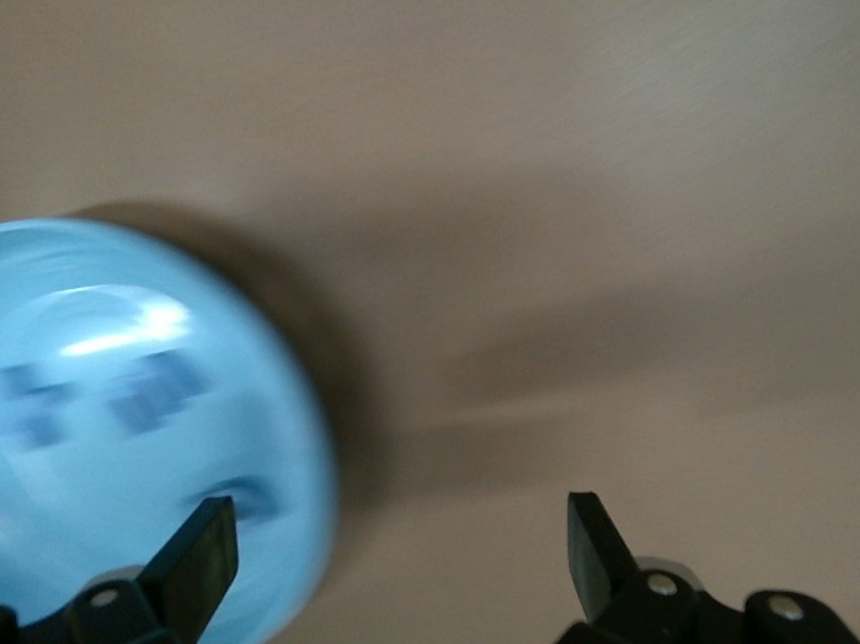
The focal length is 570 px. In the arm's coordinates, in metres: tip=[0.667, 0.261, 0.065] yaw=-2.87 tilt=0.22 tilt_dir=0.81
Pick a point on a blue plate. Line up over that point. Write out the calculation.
Blue plate: at (138, 393)
Where the gripper would land: (443, 409)
Error right in the image ≈ -0.133 m
Error up in the image ≈ 0.001 m
Image right, in the arm's axes = (cos(yaw), sin(yaw)) = (cos(-2.87), sin(-2.87)) = (-0.963, -0.268)
Image up, in the arm's axes = (-sin(yaw), cos(yaw)) = (0.268, -0.963)
Move = error right × image right + error up × image up = -0.133 × (-0.963, -0.268) + 0.001 × (0.268, -0.963) = (0.128, 0.035) m
Goal = tip + move = (0.667, 0.261) + (0.128, 0.035) = (0.795, 0.296) m
Length of the move = √(0.128² + 0.035²) = 0.133 m
Already lined up (within 0.02 m)? 0.133 ≥ 0.02, so no
